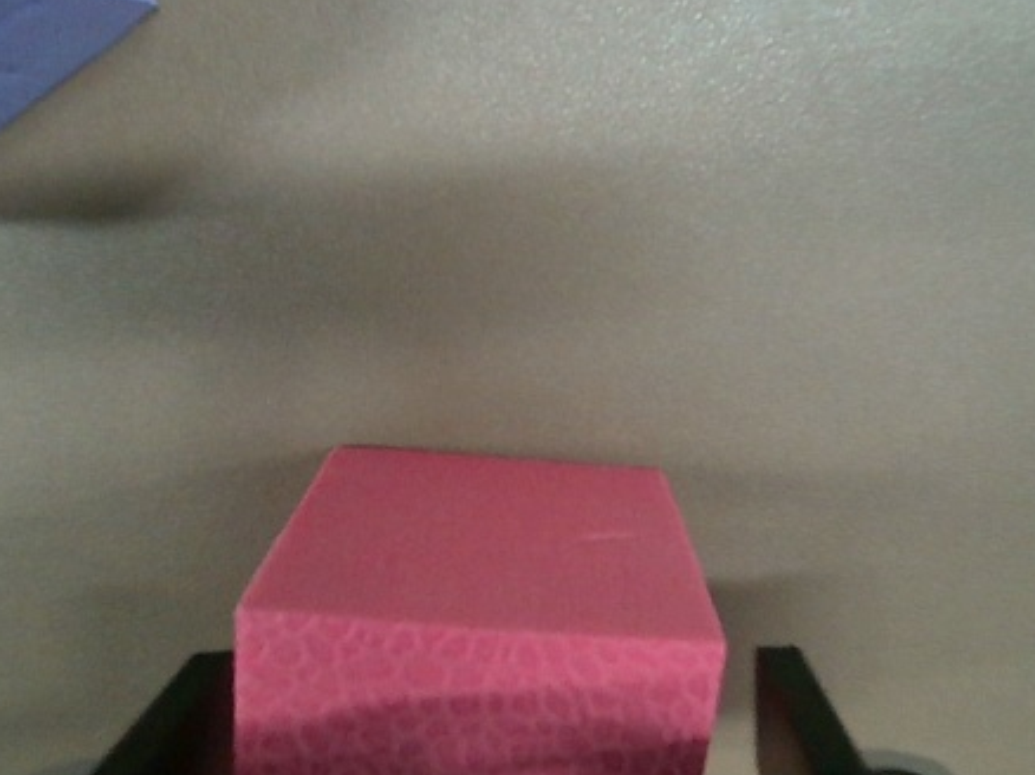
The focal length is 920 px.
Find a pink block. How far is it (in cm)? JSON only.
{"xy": [478, 641], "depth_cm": 11.2}
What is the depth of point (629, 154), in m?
0.156
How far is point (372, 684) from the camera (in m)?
0.112
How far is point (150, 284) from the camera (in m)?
0.159
